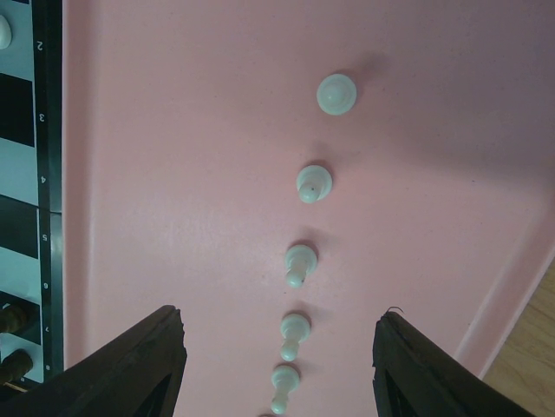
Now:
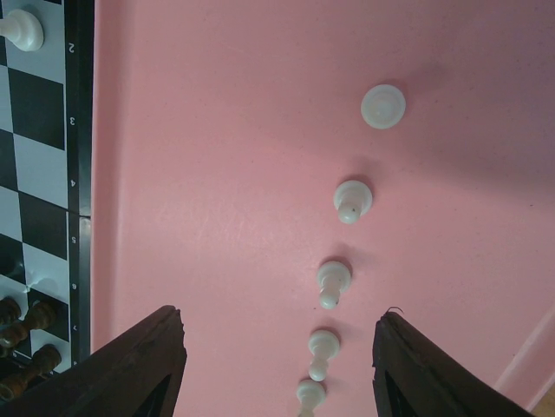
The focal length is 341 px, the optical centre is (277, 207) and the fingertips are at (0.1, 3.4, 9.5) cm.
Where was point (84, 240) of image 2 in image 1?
[55, 237]
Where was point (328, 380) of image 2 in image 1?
[300, 364]
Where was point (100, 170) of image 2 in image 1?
[70, 166]
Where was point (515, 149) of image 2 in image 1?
[456, 131]
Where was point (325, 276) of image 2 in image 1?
[292, 259]
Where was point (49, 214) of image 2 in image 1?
[19, 212]
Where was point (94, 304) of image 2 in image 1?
[67, 304]
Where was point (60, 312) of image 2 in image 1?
[31, 314]
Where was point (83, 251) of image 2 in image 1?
[55, 249]
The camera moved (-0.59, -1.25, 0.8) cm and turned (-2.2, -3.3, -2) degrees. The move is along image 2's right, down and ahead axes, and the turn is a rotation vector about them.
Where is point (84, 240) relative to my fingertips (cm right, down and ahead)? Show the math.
Match in image 1: (55, 237)
Lens distortion: small
With the camera's turn undone = (55, 237) rotated by (2.2, 3.3, 2) degrees = (82, 216)
Disparity in y = 216 - 240 = -24 px
Pixels from centre = 216 - 207 = 9 px
Depth = (focal length * move down - pixels from centre * move ahead) / disparity = (341 * (-1.25) - 9 * 0.8) / (-24) = (-426.25 - 7.2) / (-24) = -433.45 / (-24) = 18.1 cm
Right of the camera = (x - centre x) * depth / focal length = (84 - 277) * 18.1 / 341 = -10.2 cm
Down from the camera = (y - centre y) * depth / focal length = (240 - 207) * 18.1 / 341 = 1.8 cm
From the fingertips = (right, down, depth) - fingertips = (-10.2, 1.8, 18.1) - (0.1, 3.4, 9.5) = (-10.3, -1.6, 8.6) cm
Between the fingers? no
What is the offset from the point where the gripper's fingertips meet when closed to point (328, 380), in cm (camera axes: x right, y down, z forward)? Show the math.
Match in image 1: (300, 364)
Lens distortion: small
With the camera's turn undone = (300, 364) rotated by (2.2, 3.3, 2) degrees = (314, 350)
Disparity in y = 350 - 380 = -30 px
Pixels from centre = 350 - 207 = 143 px
Depth = (focal length * move down - pixels from centre * move ahead) / disparity = (341 * (-1.25) - 143 * 0.8) / (-30) = (-426.25 - 114.4) / (-30) = -540.65 / (-30) = 18.0 cm
Right of the camera = (x - centre x) * depth / focal length = (328 - 277) * 18.0 / 341 = 2.7 cm
Down from the camera = (y - centre y) * depth / focal length = (380 - 207) * 18.0 / 341 = 9.1 cm
From the fingertips = (right, down, depth) - fingertips = (2.7, 9.1, 18.0) - (0.1, 3.4, 9.5) = (2.6, 5.7, 8.5) cm
Between the fingers? no
